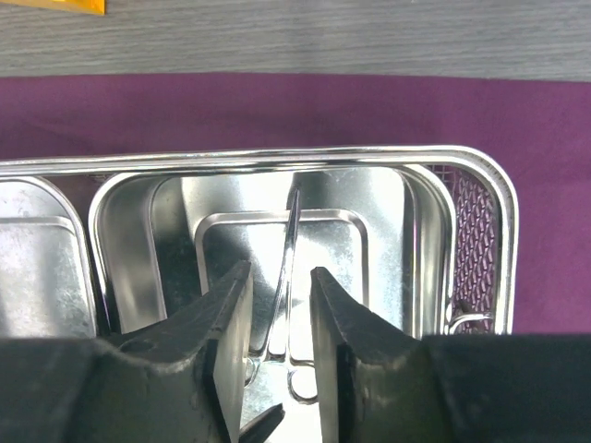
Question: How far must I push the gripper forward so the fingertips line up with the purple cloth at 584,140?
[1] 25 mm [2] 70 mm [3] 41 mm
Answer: 2

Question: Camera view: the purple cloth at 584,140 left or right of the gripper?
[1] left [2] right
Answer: 2

